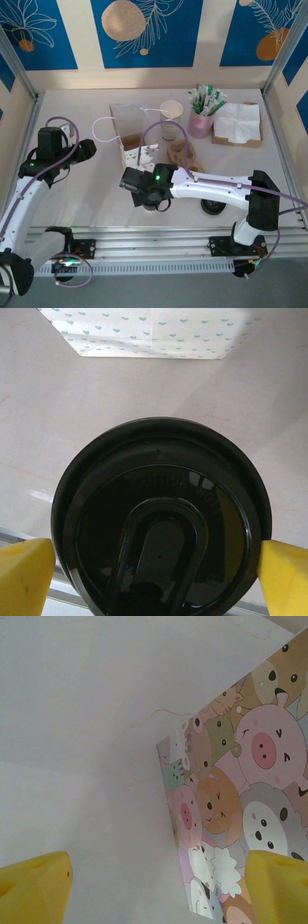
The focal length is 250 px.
Do you know how far the fingertips are from the takeout coffee @ (157, 513) (cm)?
Answer:
1.7
